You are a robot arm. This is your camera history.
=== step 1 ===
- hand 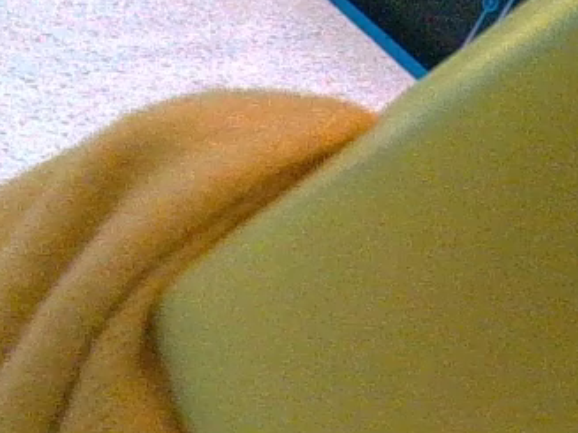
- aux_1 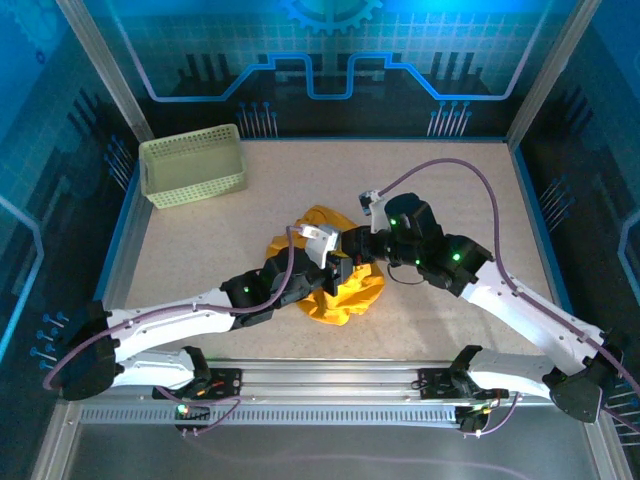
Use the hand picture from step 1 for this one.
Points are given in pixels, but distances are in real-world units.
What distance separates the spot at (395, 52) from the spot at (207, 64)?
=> 234 millimetres
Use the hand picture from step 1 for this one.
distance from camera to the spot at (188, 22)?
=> 626 millimetres
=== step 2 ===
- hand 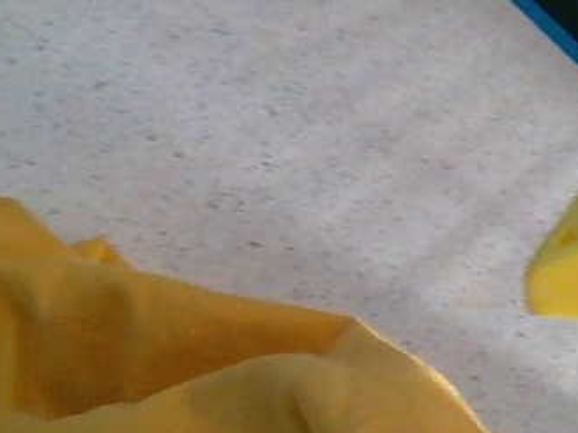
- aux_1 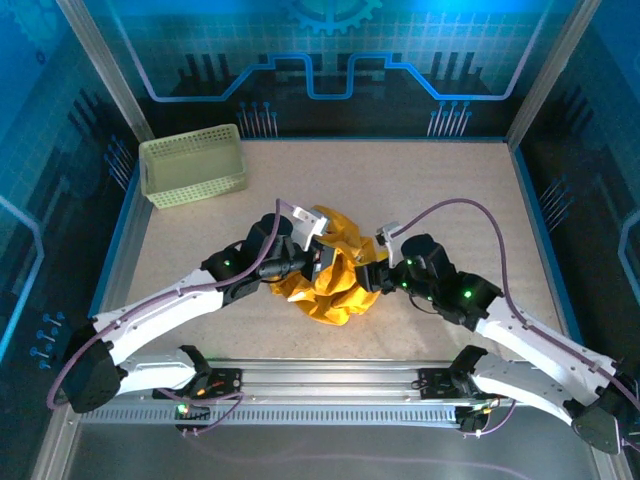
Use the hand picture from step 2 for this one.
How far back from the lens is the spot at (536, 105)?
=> 548 millimetres
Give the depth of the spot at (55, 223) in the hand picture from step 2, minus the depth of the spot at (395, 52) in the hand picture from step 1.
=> -386 millimetres
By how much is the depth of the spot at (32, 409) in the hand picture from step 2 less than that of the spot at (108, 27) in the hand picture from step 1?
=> 368 millimetres
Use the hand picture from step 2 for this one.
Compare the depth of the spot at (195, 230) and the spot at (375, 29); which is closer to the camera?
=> the spot at (195, 230)
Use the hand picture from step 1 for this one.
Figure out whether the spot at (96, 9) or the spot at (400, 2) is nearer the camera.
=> the spot at (96, 9)
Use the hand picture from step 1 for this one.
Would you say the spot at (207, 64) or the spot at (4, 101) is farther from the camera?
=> the spot at (207, 64)
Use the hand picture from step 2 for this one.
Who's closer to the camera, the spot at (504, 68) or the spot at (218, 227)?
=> the spot at (218, 227)
